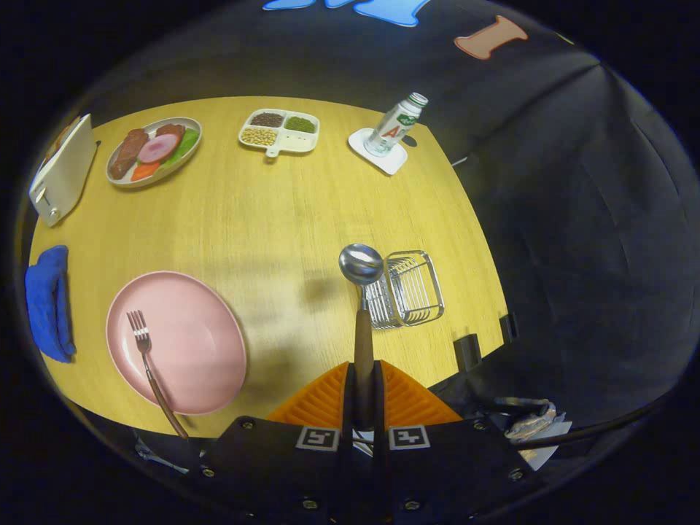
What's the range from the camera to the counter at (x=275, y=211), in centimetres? roughly 36.4 centimetres
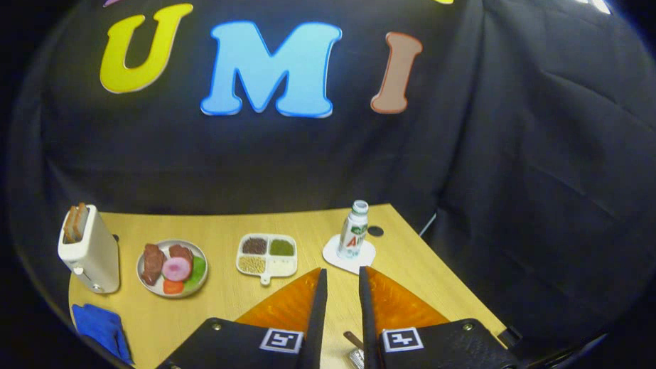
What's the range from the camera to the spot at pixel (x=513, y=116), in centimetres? roughly 56.6 centimetres
